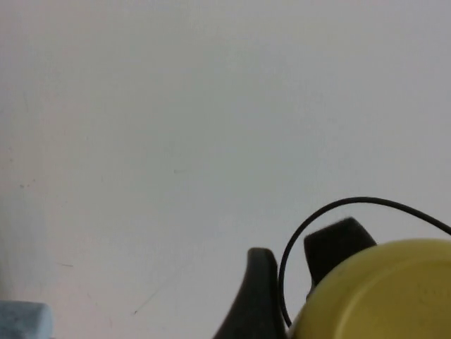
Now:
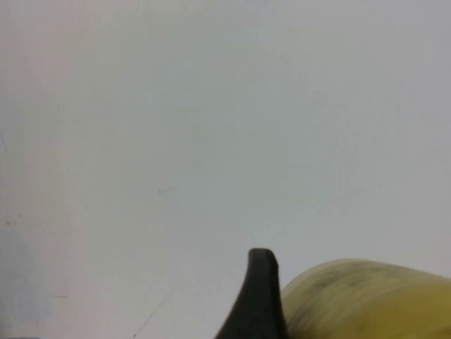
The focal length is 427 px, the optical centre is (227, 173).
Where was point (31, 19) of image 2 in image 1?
out of view
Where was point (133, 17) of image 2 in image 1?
out of view
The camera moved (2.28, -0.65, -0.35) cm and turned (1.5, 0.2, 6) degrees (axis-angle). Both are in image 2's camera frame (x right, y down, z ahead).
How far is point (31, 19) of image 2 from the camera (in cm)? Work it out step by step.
In image 1: out of view, so can't triangulate
Depth ~ 55.3 cm
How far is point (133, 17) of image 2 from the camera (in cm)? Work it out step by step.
In image 1: out of view, so can't triangulate
Depth ~ 52.8 cm
